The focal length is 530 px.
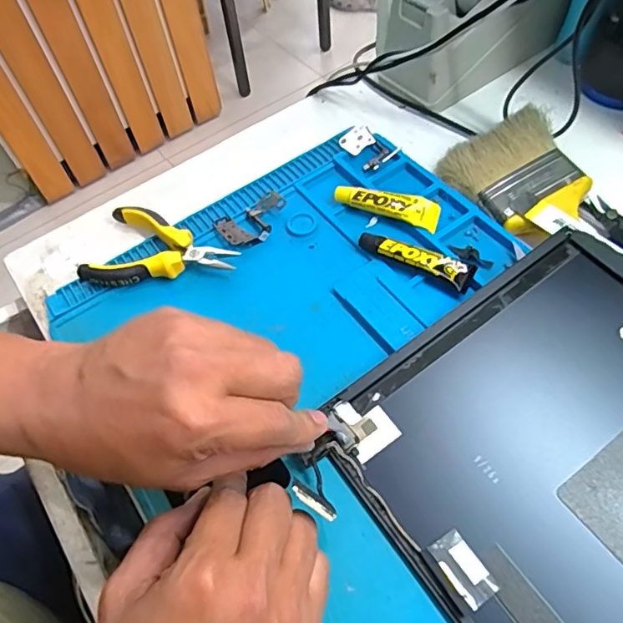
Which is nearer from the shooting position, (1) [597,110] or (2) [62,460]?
(2) [62,460]

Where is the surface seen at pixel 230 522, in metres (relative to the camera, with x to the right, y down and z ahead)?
(-0.039, 0.103, 0.259)

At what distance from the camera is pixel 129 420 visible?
0.762 ft

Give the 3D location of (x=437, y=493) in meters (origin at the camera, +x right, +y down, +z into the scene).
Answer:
(0.073, 0.105, 0.307)

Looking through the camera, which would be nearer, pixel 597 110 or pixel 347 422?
pixel 347 422

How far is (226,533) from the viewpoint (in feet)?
0.83

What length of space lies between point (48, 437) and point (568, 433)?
28.5 centimetres

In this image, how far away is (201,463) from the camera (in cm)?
26.1

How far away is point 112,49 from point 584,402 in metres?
1.55

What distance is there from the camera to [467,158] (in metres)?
0.43

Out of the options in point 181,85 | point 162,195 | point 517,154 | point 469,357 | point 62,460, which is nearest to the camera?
point 62,460

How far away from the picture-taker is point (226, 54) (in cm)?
186.9

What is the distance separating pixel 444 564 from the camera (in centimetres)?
28.5

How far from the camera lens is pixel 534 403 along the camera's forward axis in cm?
32.7

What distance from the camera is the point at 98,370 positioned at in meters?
0.25

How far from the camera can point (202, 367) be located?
0.23 metres

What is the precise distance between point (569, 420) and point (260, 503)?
0.19m

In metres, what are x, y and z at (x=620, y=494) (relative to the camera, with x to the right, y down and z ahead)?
(0.171, 0.102, 0.293)

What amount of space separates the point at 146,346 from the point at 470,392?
20.2cm

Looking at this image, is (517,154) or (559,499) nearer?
(559,499)

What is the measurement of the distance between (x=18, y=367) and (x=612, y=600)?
32.3cm

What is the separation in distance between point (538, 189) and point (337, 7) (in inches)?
73.08

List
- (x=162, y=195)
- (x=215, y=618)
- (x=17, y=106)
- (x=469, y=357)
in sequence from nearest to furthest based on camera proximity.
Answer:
1. (x=215, y=618)
2. (x=469, y=357)
3. (x=162, y=195)
4. (x=17, y=106)
